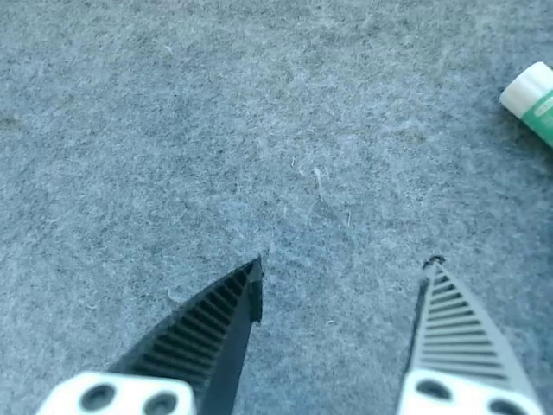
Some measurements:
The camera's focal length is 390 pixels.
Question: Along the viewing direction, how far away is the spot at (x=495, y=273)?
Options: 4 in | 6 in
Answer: 6 in

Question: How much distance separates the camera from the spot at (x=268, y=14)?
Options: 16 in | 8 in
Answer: 8 in

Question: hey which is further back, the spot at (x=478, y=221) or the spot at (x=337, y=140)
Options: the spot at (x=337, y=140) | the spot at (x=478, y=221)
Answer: the spot at (x=337, y=140)

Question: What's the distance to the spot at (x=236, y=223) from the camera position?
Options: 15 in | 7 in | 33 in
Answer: 7 in

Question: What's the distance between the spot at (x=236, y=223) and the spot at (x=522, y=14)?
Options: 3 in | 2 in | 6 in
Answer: 6 in

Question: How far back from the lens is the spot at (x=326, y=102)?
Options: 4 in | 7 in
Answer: 7 in

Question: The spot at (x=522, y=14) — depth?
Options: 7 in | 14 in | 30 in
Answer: 7 in

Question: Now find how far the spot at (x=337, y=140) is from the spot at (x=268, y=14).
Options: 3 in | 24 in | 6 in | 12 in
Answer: 3 in

